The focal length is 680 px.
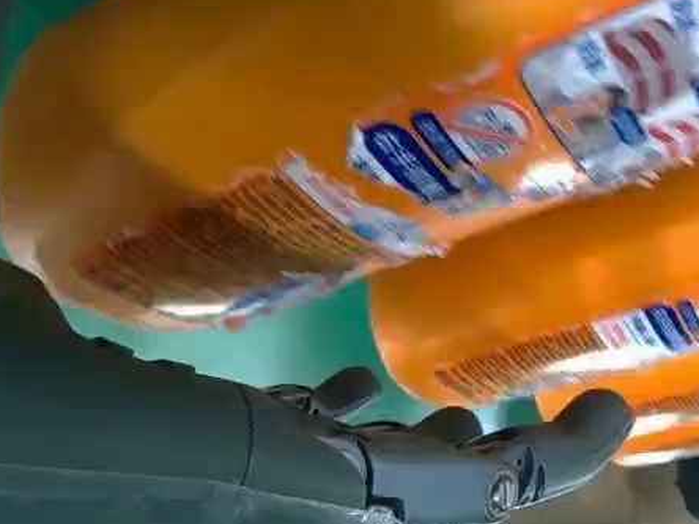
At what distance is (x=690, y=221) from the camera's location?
0.198 m

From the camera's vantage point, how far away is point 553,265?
0.220 metres

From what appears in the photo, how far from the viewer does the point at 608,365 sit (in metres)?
0.237

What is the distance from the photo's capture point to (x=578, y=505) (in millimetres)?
822

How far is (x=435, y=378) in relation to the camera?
25.4 centimetres

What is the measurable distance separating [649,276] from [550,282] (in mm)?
32

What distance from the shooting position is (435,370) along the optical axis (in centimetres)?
25.0

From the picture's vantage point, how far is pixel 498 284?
0.231m

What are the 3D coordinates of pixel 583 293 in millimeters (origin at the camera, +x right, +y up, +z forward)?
(77, -10, 216)

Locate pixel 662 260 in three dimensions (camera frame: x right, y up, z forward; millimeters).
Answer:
(99, 0, 203)

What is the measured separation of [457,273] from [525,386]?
0.053 metres

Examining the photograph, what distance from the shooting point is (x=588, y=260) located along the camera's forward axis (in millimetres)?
214

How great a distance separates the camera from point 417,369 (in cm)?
25.1

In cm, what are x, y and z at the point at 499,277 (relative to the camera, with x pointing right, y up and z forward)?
(5.2, -0.5, 23.1)
